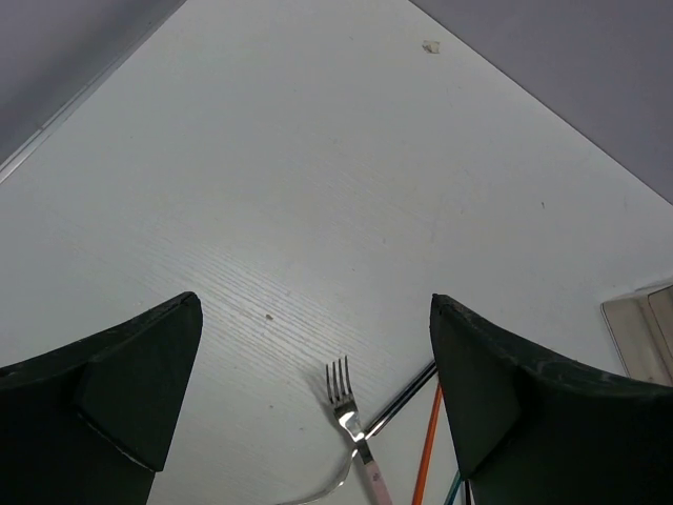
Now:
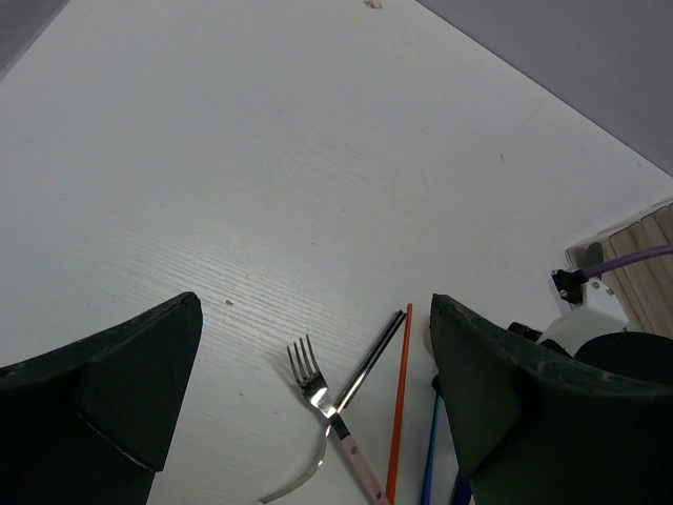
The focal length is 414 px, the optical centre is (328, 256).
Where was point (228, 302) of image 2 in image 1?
[268, 316]
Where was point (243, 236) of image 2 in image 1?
[288, 255]
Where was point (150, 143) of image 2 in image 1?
[214, 160]
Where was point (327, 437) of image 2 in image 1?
[352, 459]
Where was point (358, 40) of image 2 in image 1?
[413, 81]
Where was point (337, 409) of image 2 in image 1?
[365, 435]
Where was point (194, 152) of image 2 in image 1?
[252, 172]
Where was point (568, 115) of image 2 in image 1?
[613, 169]
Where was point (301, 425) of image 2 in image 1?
[326, 444]
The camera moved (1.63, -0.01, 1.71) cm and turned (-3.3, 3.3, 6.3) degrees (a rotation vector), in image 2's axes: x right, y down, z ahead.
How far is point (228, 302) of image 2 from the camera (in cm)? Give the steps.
Match in image 1: (268, 316)
Lens distortion: small
With the camera's turn undone = (268, 316) rotated by (3.3, -3.3, -6.3) degrees = (250, 300)
Parallax in x = 250 - 228 = 22 px
Pixels from centre = 250 - 328 = -78 px
Depth = (focal length · move right - pixels from centre · move ahead) / parallax = (414 · 1.63 - (-78) · 1.71) / 22 = (674.82 - (-133.38)) / 22 = 808.2 / 22 = 36.7 cm
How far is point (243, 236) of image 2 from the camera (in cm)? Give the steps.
Match in image 1: (288, 255)
Lens distortion: small
With the camera's turn undone = (288, 255) rotated by (3.3, -3.3, -6.3) degrees = (263, 237)
Parallax in x = 263 - 243 = 20 px
Pixels from centre = 263 - 328 = -65 px
Depth = (focal length · move right - pixels from centre · move ahead) / parallax = (414 · 1.63 - (-65) · 1.71) / 20 = (674.82 - (-111.15)) / 20 = 785.97 / 20 = 39.3 cm
